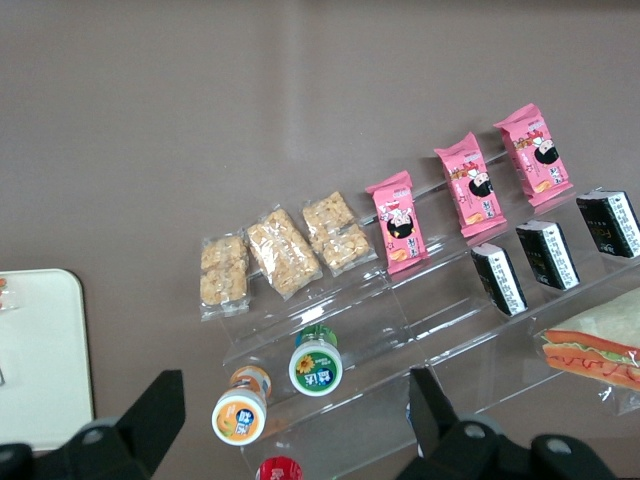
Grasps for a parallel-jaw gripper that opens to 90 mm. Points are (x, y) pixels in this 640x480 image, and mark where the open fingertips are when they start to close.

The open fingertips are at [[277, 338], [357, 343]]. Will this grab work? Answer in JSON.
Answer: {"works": true}

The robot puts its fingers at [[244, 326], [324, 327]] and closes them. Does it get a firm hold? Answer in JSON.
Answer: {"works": false, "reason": "slips"}

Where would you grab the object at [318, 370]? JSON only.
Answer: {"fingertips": [[282, 358], [350, 361]]}

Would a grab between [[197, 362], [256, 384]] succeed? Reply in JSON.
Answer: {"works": false, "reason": "finger_hits_object"}

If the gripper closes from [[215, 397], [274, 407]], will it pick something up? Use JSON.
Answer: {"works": true}

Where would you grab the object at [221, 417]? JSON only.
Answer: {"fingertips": [[212, 393], [275, 418]]}

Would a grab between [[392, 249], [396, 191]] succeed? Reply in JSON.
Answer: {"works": false, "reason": "too_narrow"}

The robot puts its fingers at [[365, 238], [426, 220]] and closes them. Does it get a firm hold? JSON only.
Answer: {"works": true}

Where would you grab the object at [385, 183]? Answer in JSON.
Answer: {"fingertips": [[371, 234], [420, 220]]}

